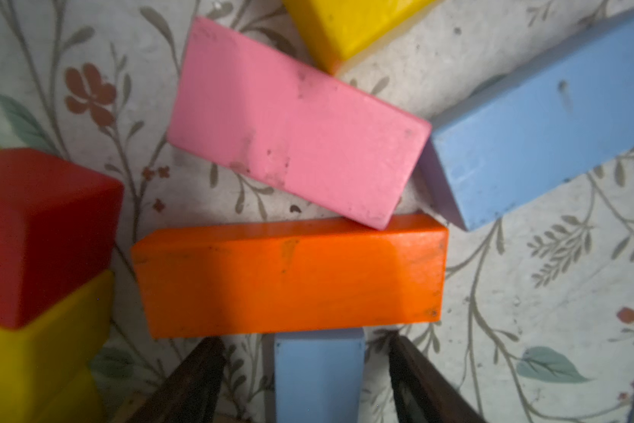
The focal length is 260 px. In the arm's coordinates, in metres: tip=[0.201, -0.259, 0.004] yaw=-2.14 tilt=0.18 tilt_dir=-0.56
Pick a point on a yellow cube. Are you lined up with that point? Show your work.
Yellow cube: pixel (20, 365)
Going straight down, the gripper lands at: (311, 349)
Offset right in the image ~ -0.073 m
Offset up in the image ~ 0.021 m, after correcting for the viewing angle (in raw pixels, the point is below the landing spot)
Image right, in the arm's axes = (cos(yaw), sin(yaw)) = (cos(-2.14), sin(-2.14)) = (-0.539, -0.842)
Image up, in the arm's axes = (-sin(yaw), cos(yaw)) = (0.842, -0.539)
Move = offset right * image right + offset up * image up = -0.073 * (-0.539, -0.842) + 0.021 * (0.842, -0.539) = (0.057, 0.050) m
Goal = tip + move = (0.201, -0.259) + (0.057, 0.050) = (0.258, -0.209) m
Distance to move = sqrt(0.057**2 + 0.050**2) = 0.076 m
Lined up (within 0.02 m)? 0.076 >= 0.02, so no
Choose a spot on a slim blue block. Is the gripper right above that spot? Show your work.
Slim blue block: pixel (602, 91)
Going straight down, the gripper lands at: (311, 349)
Offset right in the image ~ 0.071 m
Offset up in the image ~ 0.082 m
Image right, in the arm's axes = (cos(yaw), sin(yaw)) = (cos(-2.14), sin(-2.14)) = (-0.539, -0.842)
Image up, in the arm's axes = (-sin(yaw), cos(yaw)) = (0.842, -0.539)
Move = offset right * image right + offset up * image up = 0.071 * (-0.539, -0.842) + 0.082 * (0.842, -0.539) = (0.031, -0.104) m
Goal = tip + move = (0.201, -0.259) + (0.031, -0.104) = (0.232, -0.363) m
Distance to move = sqrt(0.031**2 + (-0.104)**2) = 0.109 m
Lined up (within 0.02 m)? 0.109 >= 0.02, so no
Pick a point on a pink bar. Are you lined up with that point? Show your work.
Pink bar: pixel (264, 115)
Going straight down, the gripper lands at: (311, 349)
Offset right in the image ~ -0.011 m
Offset up in the image ~ 0.077 m
Image right, in the arm's axes = (cos(yaw), sin(yaw)) = (cos(-2.14), sin(-2.14)) = (-0.539, -0.842)
Image up, in the arm's axes = (-sin(yaw), cos(yaw)) = (0.842, -0.539)
Move = offset right * image right + offset up * image up = -0.011 * (-0.539, -0.842) + 0.077 * (0.842, -0.539) = (0.071, -0.032) m
Goal = tip + move = (0.201, -0.259) + (0.071, -0.032) = (0.272, -0.291) m
Distance to move = sqrt(0.071**2 + (-0.032)**2) = 0.078 m
Lined up (within 0.02 m)? 0.078 >= 0.02, so no
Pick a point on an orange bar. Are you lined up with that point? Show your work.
Orange bar: pixel (315, 274)
Going straight down, the gripper lands at: (311, 349)
Offset right in the image ~ 0.001 m
Offset up in the image ~ 0.036 m
Image right, in the arm's axes = (cos(yaw), sin(yaw)) = (cos(-2.14), sin(-2.14)) = (-0.539, -0.842)
Image up, in the arm's axes = (-sin(yaw), cos(yaw)) = (0.842, -0.539)
Move = offset right * image right + offset up * image up = 0.001 * (-0.539, -0.842) + 0.036 * (0.842, -0.539) = (0.030, -0.020) m
Goal = tip + move = (0.201, -0.259) + (0.030, -0.020) = (0.231, -0.279) m
Distance to move = sqrt(0.030**2 + (-0.020)**2) = 0.036 m
Lined up (within 0.02 m)? 0.036 >= 0.02, so no
